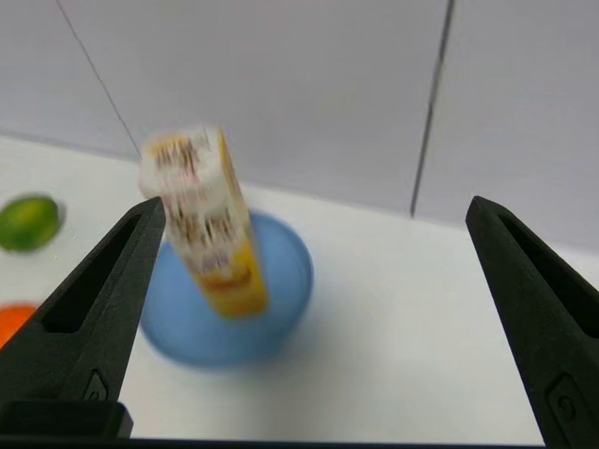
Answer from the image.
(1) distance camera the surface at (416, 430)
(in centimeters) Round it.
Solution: 36 cm
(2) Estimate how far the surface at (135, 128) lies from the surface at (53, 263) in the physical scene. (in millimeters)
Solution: 213 mm
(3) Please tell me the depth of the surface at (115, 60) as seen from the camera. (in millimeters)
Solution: 455 mm
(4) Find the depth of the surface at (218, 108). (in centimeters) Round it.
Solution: 46 cm
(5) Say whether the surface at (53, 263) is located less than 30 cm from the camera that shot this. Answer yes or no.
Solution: no
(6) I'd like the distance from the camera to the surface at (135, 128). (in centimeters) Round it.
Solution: 55 cm
